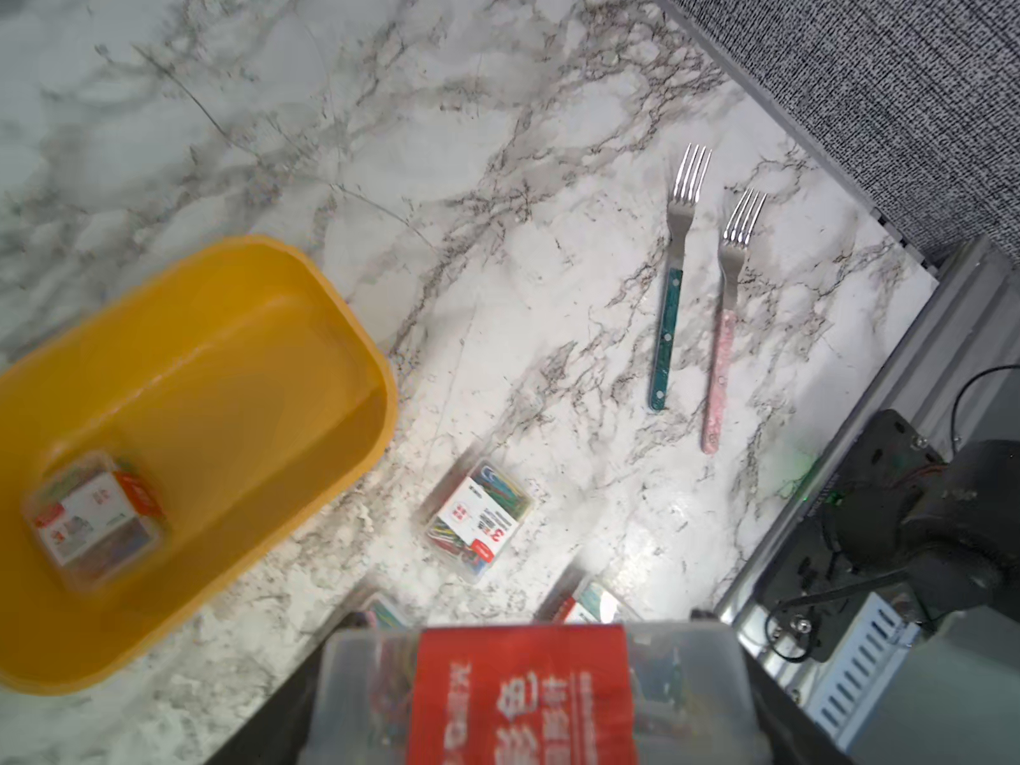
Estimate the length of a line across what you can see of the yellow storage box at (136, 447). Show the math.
True span: about 16.9 cm
Edge pixels: (61, 337), (230, 583)
Apparent span = sqrt((230 - 61)^2 + (583 - 337)^2) = 298 px
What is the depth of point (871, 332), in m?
0.388
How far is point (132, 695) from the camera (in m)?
0.265
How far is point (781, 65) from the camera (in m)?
0.444
